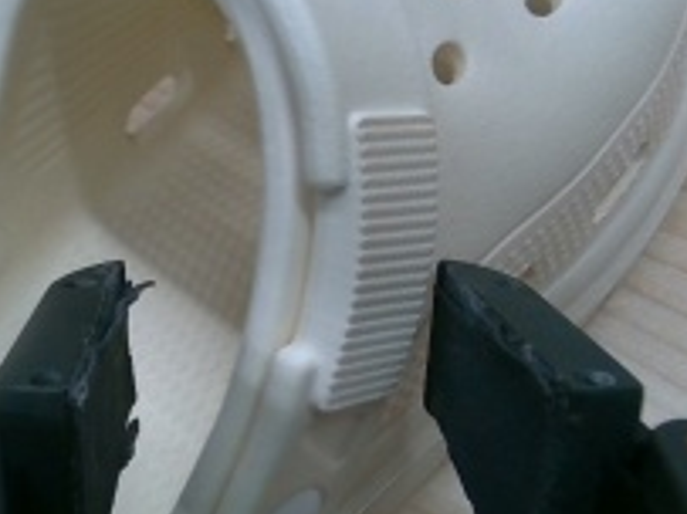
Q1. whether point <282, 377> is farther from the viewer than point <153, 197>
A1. no

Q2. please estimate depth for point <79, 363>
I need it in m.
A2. around 0.073 m

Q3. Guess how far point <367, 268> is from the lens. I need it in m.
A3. around 0.098 m

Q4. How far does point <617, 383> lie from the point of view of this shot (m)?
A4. around 0.072 m

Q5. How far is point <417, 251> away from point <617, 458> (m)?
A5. around 0.030 m

